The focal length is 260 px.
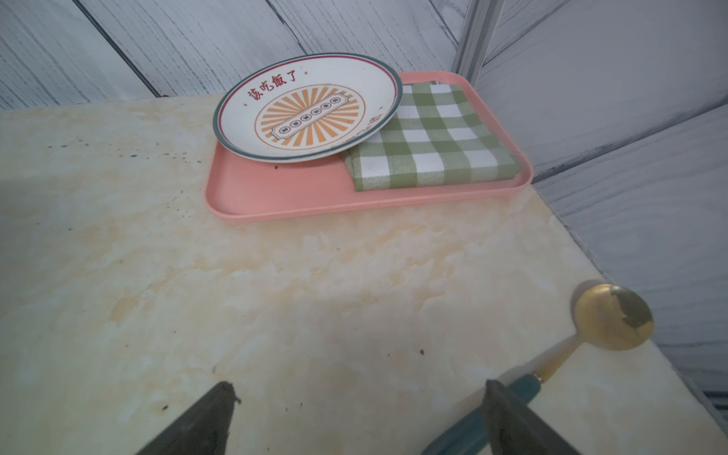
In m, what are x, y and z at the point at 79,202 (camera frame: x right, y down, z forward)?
(-0.250, -0.031, 0.227)

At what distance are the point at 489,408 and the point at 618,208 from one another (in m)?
0.255

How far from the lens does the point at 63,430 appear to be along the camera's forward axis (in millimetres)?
140

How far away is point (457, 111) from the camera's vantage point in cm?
28.9

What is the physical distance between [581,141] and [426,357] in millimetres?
259

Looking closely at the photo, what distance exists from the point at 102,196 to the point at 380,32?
0.350 metres

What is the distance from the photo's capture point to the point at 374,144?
245mm

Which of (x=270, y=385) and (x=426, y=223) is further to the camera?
(x=426, y=223)

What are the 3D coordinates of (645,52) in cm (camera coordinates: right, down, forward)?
(23.1, -14.2, 20.6)

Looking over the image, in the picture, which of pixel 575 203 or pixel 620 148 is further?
pixel 575 203

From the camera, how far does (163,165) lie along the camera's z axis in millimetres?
255

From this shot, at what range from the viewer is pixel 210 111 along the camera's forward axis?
0.313 m

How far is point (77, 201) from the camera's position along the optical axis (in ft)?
0.748

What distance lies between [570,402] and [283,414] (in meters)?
0.172

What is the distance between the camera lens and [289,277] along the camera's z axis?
0.631 ft

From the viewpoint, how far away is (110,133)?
283 mm

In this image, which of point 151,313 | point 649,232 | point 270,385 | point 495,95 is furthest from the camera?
point 495,95

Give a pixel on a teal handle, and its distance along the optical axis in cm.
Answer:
[472,432], 13.7 cm

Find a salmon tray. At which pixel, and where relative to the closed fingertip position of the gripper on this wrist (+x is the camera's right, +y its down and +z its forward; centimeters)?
[276, 193], offset (-7.7, -9.0, 13.8)
